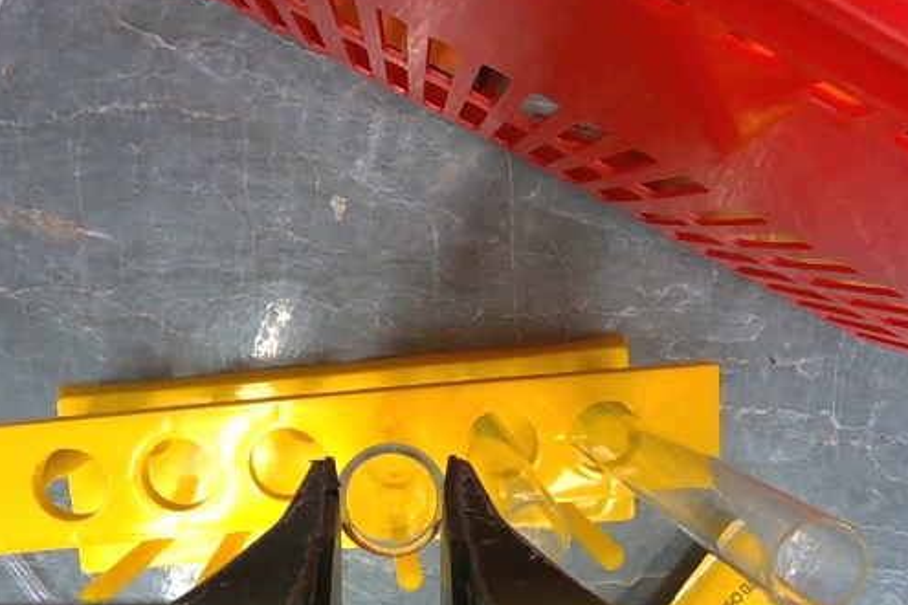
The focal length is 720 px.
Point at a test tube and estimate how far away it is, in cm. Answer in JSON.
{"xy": [789, 547], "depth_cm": 11.9}
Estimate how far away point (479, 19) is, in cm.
15.0
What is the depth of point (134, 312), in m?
0.29
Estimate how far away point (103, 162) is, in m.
0.28
